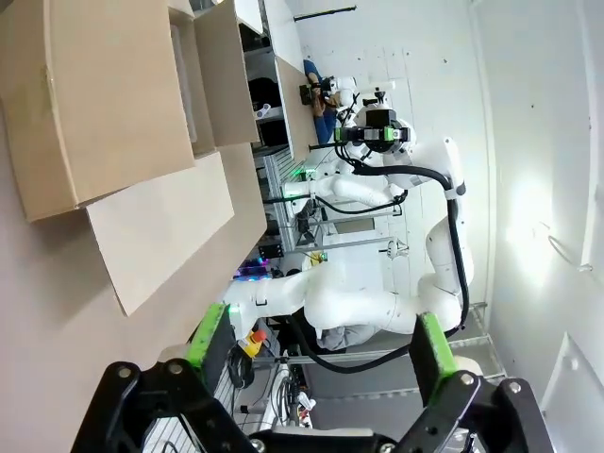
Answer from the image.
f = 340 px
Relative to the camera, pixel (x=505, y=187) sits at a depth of 292.5 centimeters.
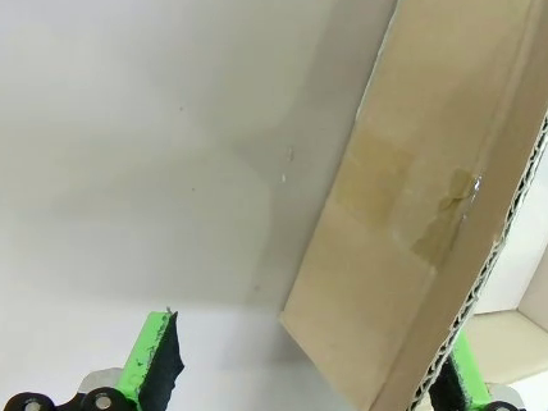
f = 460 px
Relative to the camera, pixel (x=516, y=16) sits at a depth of 18.9 centimeters.
